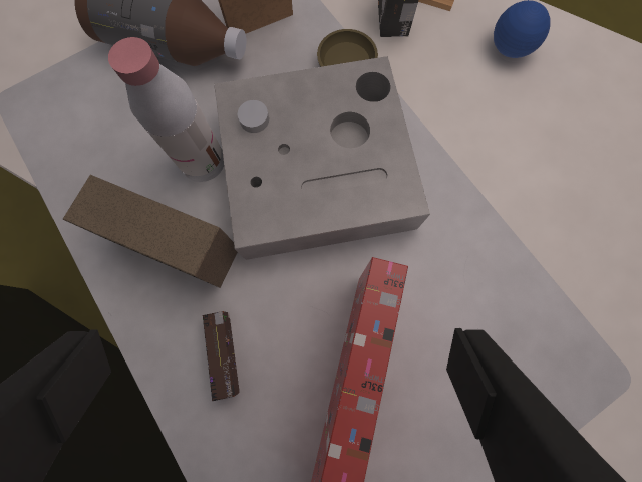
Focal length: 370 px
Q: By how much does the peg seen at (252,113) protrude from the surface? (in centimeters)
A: 1.0 centimeters.
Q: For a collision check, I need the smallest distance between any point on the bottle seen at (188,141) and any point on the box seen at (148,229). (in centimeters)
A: 4.9 centimeters.
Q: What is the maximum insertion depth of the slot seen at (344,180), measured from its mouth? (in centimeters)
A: 0.4 centimeters.
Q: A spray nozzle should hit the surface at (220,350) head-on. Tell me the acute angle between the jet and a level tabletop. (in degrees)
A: 90 deg.
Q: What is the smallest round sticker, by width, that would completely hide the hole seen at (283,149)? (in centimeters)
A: 1.2 centimeters.
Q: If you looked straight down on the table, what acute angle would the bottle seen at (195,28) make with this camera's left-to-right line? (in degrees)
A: 17 deg.
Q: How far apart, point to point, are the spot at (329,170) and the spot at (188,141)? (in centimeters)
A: 13.0 centimeters.
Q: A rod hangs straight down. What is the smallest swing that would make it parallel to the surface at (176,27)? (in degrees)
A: 52 deg.
